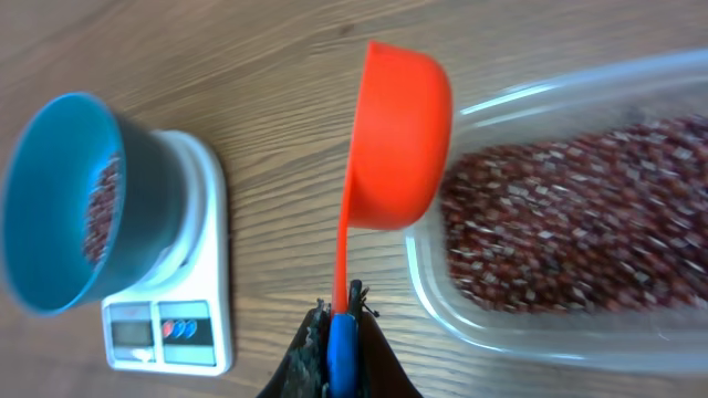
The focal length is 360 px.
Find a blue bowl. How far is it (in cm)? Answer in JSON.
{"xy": [77, 133], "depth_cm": 31.7}
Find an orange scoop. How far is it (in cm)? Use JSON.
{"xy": [399, 144], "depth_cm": 10.5}
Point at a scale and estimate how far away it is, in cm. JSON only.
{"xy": [166, 316], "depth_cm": 31.9}
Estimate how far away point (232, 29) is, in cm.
36.0
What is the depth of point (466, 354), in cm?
22.6
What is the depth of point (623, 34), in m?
0.211
